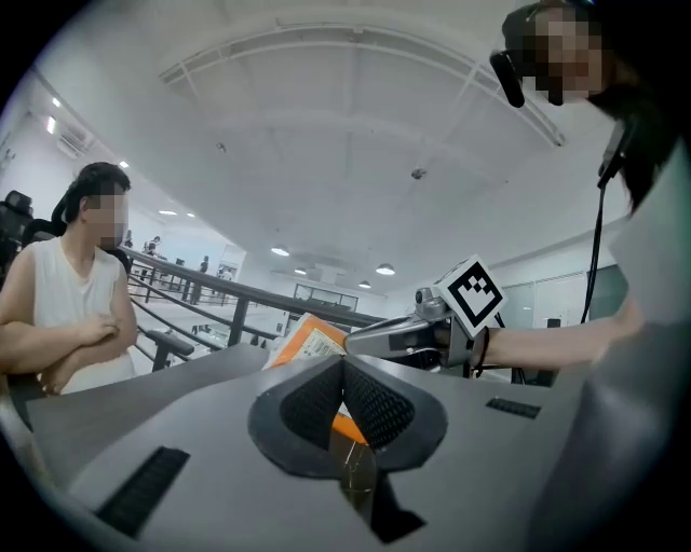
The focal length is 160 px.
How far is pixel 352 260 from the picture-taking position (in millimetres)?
5768

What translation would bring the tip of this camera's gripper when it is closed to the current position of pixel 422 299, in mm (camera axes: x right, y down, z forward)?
(97, -23, 94)

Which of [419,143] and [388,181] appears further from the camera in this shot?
[388,181]

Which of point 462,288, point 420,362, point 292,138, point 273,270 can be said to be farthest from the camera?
point 273,270

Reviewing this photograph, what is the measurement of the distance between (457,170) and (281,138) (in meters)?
3.037

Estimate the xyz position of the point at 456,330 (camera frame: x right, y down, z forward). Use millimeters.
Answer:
(113, 55, 140)

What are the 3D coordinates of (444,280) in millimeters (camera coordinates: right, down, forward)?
(101, 5, 149)

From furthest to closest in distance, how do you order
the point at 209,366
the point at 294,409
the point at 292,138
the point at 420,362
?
the point at 292,138 → the point at 209,366 → the point at 420,362 → the point at 294,409

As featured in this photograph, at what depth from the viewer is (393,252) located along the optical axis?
4818 millimetres

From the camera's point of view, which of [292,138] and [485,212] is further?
[485,212]

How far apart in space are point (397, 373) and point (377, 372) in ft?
0.036

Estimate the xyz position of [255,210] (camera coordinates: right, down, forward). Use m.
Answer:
(-2.551, -1.898, 4.198)

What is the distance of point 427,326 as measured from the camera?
0.161 meters

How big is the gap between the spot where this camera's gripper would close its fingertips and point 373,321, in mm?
756

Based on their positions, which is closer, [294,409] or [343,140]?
[294,409]

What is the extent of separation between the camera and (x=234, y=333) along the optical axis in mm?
791

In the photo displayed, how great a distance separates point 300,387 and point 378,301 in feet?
22.358

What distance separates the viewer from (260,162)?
2.733 metres

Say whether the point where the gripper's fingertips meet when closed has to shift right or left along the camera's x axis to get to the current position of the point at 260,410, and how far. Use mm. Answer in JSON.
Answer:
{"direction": "left", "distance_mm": 39}

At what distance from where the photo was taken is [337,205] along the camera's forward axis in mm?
3600

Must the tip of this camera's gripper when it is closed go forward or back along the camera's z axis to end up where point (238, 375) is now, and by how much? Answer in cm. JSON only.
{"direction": "forward", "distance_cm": 28.8}

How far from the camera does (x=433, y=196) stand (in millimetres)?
2763

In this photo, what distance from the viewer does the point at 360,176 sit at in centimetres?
277.5

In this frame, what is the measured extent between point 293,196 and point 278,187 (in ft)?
1.380

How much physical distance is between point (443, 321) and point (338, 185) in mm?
3500

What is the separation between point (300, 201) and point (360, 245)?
211.5 centimetres

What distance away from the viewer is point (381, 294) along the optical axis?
265.65 inches
